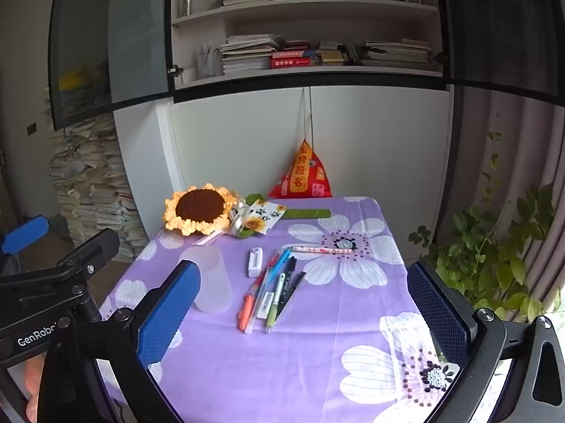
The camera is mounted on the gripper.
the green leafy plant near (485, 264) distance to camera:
0.507 meters
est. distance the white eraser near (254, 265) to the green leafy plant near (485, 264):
0.585 meters
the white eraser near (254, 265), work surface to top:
0.015 meters
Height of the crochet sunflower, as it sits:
0.080 meters
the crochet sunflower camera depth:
0.561 meters
